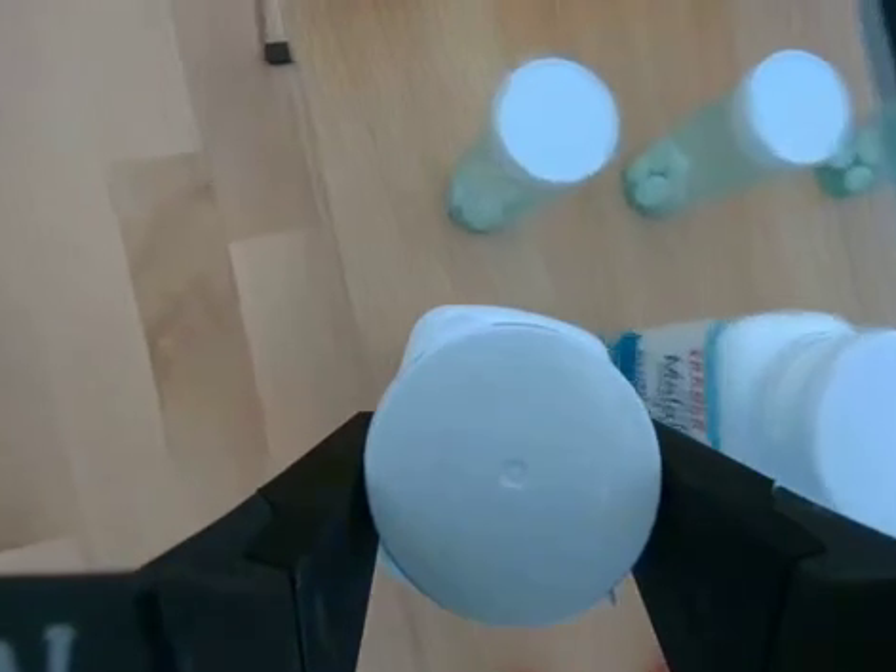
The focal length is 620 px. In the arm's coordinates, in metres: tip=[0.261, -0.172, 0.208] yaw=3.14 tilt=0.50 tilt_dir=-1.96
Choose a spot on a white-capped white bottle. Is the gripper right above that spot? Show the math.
White-capped white bottle: pixel (508, 467)
Spot straight below the gripper: (497, 447)
Error right in the image: about -0.007 m
Error up in the image: about -0.001 m
Image right, in the arm's axes = (cos(yaw), sin(yaw)) = (cos(3.14), sin(3.14)) = (-1.000, 0.002)
Image up, in the arm's axes = (-sin(yaw), cos(yaw)) = (-0.002, -1.000)
Move = error right * image right + error up * image up = -0.007 * (-1.000, 0.002) + (-0.001) * (-0.002, -1.000) = (0.007, 0.001) m
Goal = tip + move = (0.261, -0.172) + (0.007, 0.001) = (0.268, -0.171) m
Length of the move = sqrt(0.007^2 + 0.001^2) = 0.007 m
Lined up (within 0.02 m)? 0.007 < 0.02, so yes
